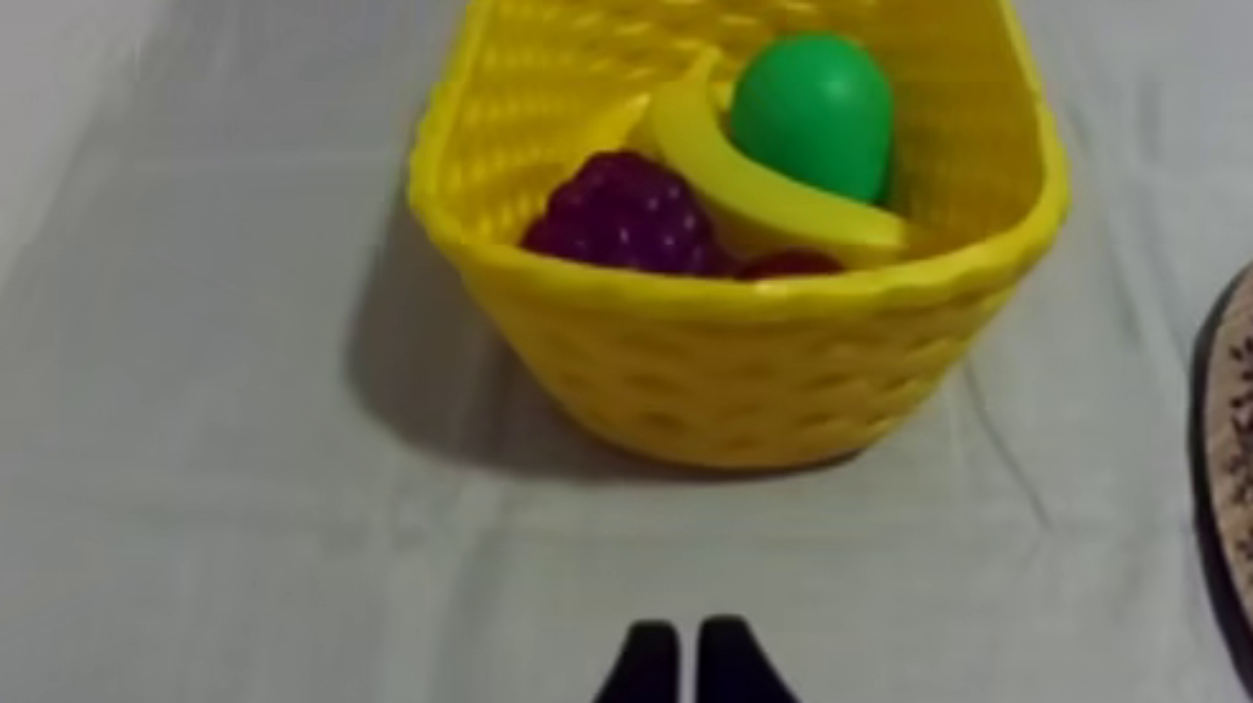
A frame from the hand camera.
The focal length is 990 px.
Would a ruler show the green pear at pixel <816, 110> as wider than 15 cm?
no

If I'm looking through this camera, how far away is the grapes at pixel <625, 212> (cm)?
32.2 cm

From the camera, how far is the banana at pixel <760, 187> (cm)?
36.1 cm

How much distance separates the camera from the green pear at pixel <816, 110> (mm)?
367 mm

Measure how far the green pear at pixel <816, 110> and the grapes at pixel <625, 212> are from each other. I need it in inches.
3.9 in

